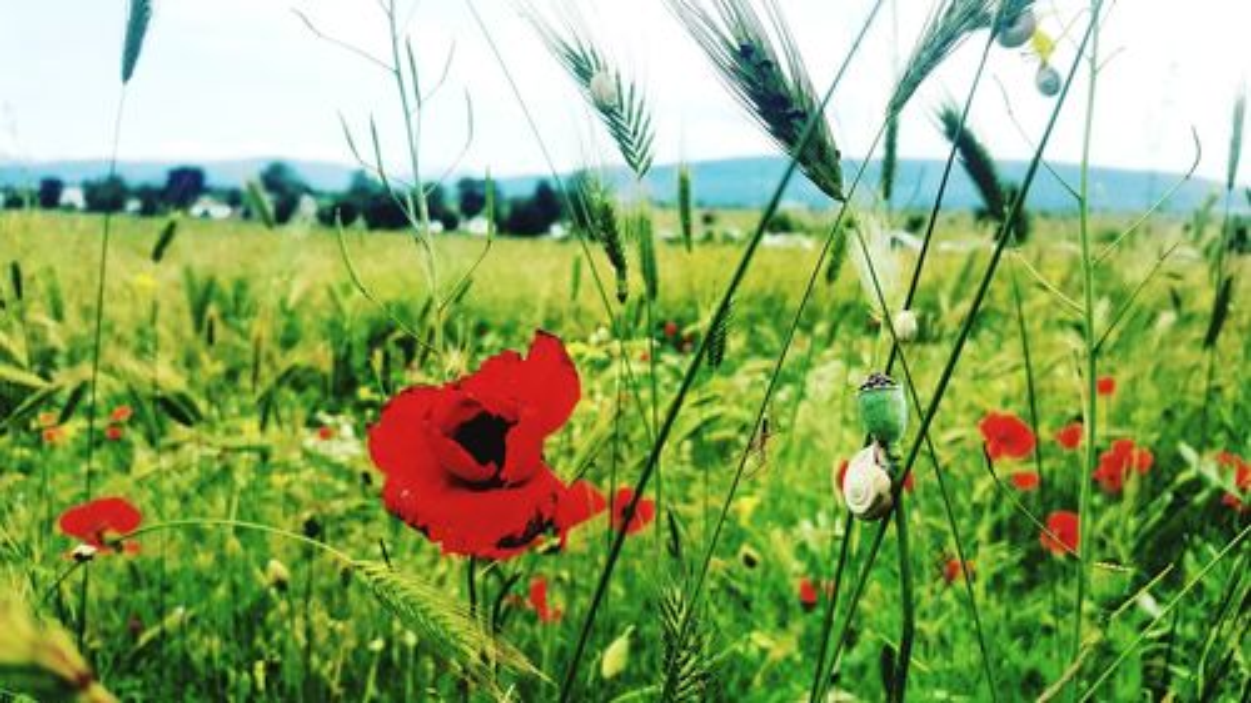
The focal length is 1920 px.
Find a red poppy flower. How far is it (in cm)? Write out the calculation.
Position in the image: (481, 454)
Edge pixels: (419, 529), (564, 348)
Apparent size = √((564 - 419)² + (529 - 348)²) = 232 px
Actual size ≈ 6.5 cm
Distance = focal length × actual size / apparent size = 1920 × 6.5 / 232 = 53.8 cm
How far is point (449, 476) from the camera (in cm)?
54.8
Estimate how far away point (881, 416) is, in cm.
43.7
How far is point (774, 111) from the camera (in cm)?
45.9
